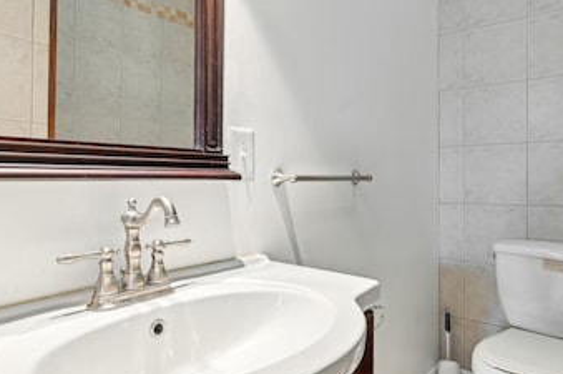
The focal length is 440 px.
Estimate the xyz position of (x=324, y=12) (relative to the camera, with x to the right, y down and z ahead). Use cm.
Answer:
(15, -59, 147)

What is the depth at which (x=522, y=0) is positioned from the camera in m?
1.93

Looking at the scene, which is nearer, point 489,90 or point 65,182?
point 65,182

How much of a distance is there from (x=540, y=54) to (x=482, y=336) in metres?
1.32

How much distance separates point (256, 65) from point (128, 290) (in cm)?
69

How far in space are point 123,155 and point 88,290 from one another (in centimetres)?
28

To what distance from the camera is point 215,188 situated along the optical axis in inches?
45.1

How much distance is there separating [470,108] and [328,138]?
980mm

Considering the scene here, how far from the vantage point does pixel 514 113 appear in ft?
6.42

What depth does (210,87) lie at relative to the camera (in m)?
1.10

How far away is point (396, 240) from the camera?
6.09ft

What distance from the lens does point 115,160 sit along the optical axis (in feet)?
3.11

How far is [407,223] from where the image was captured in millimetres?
1939

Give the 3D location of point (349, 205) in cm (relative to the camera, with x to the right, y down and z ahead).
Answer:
(25, 6, 160)

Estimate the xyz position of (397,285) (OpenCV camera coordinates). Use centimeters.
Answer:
(50, 41, 187)

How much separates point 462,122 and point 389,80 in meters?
0.54

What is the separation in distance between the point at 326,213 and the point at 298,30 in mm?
601

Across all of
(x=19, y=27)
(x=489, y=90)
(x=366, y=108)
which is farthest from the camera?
(x=489, y=90)

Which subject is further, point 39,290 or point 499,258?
point 499,258

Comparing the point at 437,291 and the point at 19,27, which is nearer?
the point at 19,27

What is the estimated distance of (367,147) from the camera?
169cm

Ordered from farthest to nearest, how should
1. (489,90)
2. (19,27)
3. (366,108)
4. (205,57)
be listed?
(489,90) → (366,108) → (205,57) → (19,27)

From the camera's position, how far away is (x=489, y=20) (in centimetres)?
201
